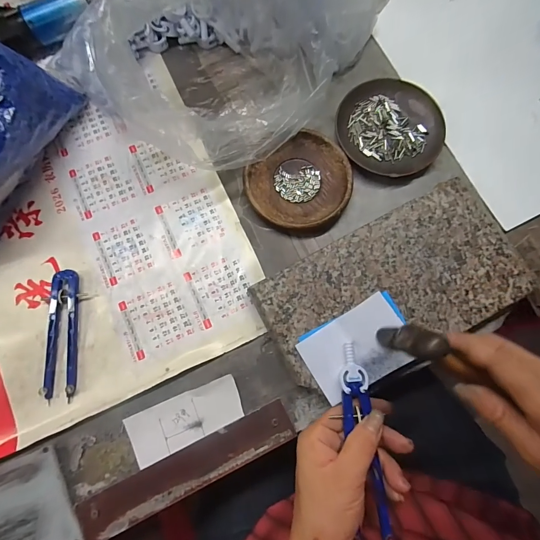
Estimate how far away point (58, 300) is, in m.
0.314
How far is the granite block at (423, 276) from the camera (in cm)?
32.0
